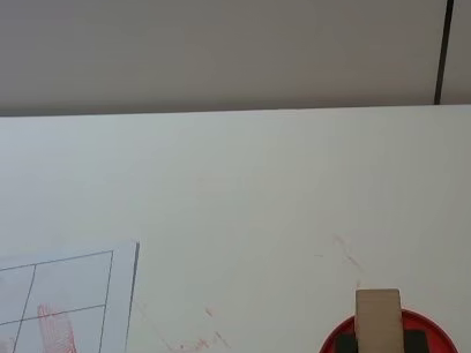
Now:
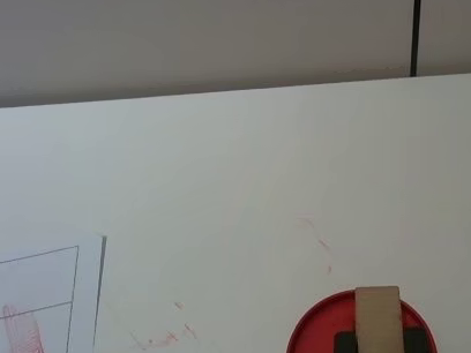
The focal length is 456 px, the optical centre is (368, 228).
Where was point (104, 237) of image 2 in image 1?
[137, 243]
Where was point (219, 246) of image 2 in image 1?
[251, 257]
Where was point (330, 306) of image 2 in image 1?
hidden
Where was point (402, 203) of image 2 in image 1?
[427, 224]
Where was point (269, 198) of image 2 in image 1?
[299, 214]
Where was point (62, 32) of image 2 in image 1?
[106, 47]
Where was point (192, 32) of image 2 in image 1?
[229, 52]
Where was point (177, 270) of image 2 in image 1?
[209, 278]
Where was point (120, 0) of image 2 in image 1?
[165, 19]
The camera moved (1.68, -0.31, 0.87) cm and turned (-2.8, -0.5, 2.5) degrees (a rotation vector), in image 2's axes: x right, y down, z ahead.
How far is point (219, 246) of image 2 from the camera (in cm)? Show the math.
Same point in image 1: (251, 257)
Lens distortion: small
With the camera's turn undone = (251, 257) rotated by (2.8, 0.5, -2.5) degrees = (256, 240)
Shift in x = 256 − 219 = 37 px
Pixels from centre = 256 − 368 = -112 px
Depth = (focal length × move right − pixels from centre × move ahead) / shift = (456 × 1.68 − (-112) × 0.87) / 37 = (766.08 − (-97.44)) / 37 = 863.52 / 37 = 23.3 cm
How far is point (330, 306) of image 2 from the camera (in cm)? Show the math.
Same point in image 1: hidden, so can't triangulate
Depth ≈ 20.9 cm
